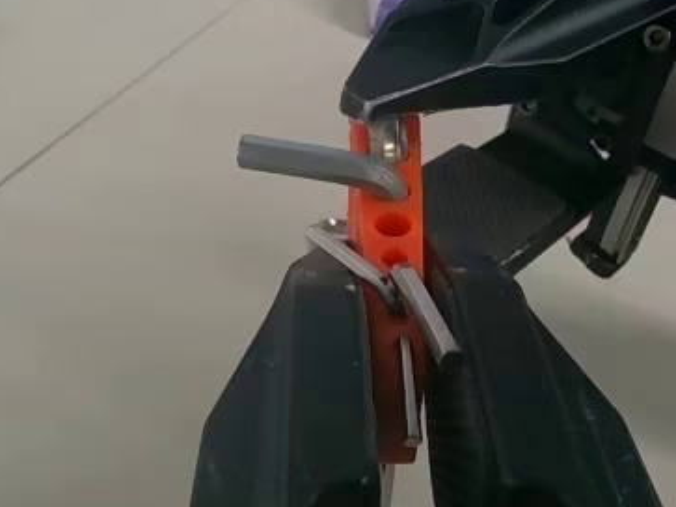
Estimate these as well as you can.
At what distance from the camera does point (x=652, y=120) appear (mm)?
Approximately 143 millimetres
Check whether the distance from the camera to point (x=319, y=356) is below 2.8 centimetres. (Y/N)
N
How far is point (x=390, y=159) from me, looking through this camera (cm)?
Approximately 9.1 centimetres
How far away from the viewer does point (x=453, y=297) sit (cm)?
Approximately 7.9 centimetres
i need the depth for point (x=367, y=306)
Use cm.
Approximately 8.2 centimetres
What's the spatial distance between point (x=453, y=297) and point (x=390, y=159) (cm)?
Approximately 2.1 centimetres
